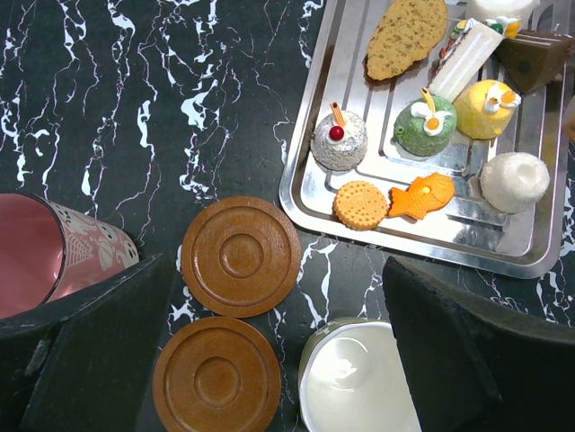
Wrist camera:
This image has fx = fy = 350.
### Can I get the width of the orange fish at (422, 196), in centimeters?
~3.1 centimeters

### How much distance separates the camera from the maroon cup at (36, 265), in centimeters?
~30.0 centimeters

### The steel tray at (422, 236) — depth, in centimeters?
~32.7 centimeters

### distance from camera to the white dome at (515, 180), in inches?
~12.1 inches

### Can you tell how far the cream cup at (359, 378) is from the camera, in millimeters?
~286 millimeters

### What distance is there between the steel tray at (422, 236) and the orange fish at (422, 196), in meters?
~0.038 meters

